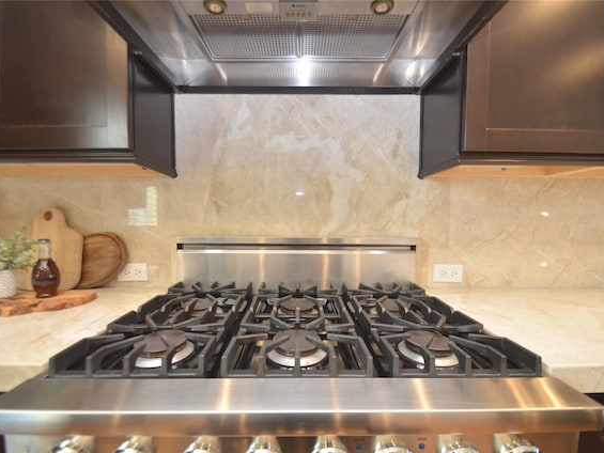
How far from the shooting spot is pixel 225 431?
56 centimetres

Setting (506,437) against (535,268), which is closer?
(506,437)

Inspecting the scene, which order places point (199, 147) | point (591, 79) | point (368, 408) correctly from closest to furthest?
point (368, 408) < point (591, 79) < point (199, 147)

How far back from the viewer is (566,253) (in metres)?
1.38

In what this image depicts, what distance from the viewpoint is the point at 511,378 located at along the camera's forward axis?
66cm

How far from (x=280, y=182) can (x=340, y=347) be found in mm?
753

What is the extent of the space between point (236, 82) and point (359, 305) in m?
0.98

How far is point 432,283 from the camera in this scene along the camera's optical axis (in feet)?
4.49

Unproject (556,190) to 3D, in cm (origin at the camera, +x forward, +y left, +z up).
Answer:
(136, -110, 16)

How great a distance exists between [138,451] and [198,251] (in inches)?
31.8

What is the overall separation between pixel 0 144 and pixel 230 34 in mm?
784

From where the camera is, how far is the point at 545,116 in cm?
97

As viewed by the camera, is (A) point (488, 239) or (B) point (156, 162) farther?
(A) point (488, 239)

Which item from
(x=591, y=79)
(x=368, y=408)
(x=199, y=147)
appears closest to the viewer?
(x=368, y=408)

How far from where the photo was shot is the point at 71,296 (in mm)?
1103

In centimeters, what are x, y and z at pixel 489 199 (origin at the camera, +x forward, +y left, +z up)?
(136, -81, 12)

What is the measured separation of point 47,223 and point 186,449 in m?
1.15

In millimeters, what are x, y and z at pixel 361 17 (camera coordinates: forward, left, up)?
(863, -163, 571)

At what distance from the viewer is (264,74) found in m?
1.21

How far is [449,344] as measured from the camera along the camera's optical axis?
0.75m

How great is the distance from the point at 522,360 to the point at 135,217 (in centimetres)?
140

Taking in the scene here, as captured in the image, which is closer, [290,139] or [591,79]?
[591,79]

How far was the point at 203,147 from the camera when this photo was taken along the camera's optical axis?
1.34 meters
